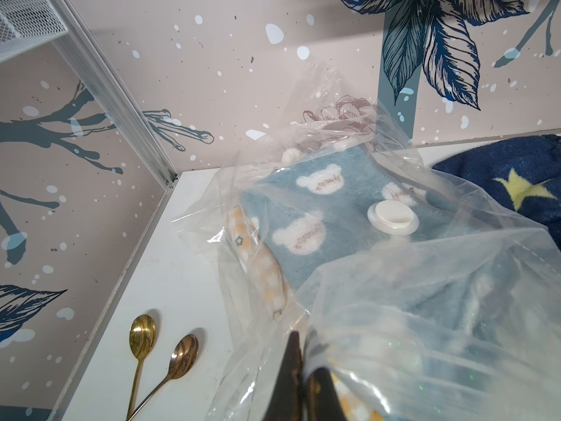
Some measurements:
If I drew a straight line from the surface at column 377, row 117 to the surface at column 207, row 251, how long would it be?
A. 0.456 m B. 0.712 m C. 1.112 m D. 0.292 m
A. 0.456 m
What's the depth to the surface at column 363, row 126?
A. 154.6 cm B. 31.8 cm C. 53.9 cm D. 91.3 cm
C. 53.9 cm
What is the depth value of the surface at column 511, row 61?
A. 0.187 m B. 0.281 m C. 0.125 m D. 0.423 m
D. 0.423 m
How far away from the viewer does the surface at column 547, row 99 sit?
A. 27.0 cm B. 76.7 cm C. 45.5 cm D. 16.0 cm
C. 45.5 cm
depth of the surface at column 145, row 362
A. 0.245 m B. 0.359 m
B. 0.359 m
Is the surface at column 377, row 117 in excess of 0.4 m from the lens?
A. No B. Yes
B. Yes
